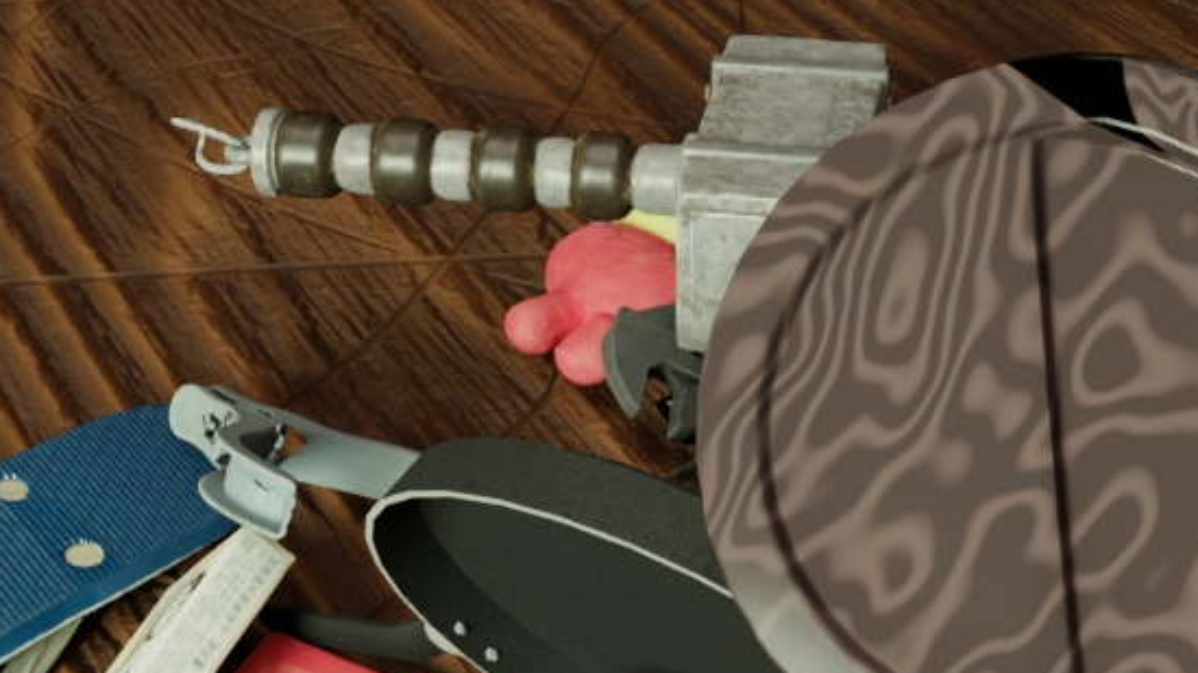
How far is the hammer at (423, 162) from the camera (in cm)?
87.9
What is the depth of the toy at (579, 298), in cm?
93.7
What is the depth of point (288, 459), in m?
0.794
